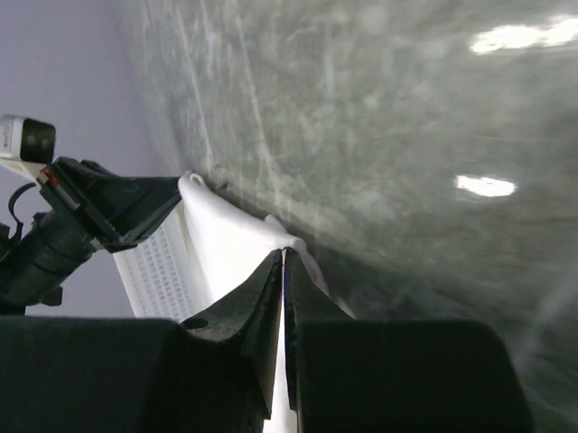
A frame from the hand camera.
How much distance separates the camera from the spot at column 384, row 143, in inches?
Approx. 3.6 inches.
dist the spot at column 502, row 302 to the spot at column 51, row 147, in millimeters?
Approx. 409 millimeters.
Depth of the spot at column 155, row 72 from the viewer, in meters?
Approx. 0.392 meters.
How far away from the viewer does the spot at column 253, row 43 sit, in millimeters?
Approx. 143 millimeters.
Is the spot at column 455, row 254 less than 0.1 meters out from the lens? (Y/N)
Y.
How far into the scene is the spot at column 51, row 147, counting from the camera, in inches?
Approx. 13.8 inches.
